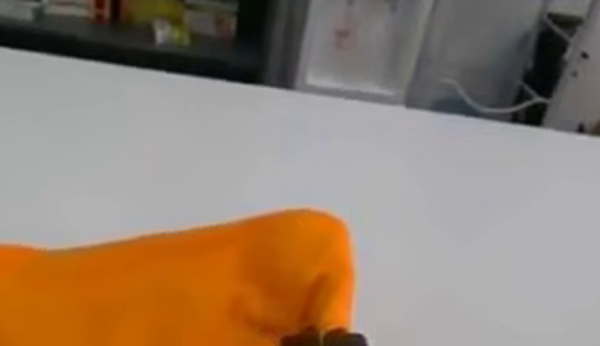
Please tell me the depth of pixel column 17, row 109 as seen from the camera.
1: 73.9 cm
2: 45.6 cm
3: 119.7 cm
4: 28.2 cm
2

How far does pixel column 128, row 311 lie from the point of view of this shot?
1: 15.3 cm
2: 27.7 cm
2

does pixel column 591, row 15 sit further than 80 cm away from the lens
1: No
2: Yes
2

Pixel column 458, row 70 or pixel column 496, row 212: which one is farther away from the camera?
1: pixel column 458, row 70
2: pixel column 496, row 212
1

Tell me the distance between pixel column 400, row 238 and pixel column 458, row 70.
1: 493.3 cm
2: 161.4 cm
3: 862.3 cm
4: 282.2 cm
2

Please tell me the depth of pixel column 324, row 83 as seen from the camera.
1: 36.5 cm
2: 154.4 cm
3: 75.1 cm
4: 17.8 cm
2

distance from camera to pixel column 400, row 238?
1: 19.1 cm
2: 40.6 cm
2

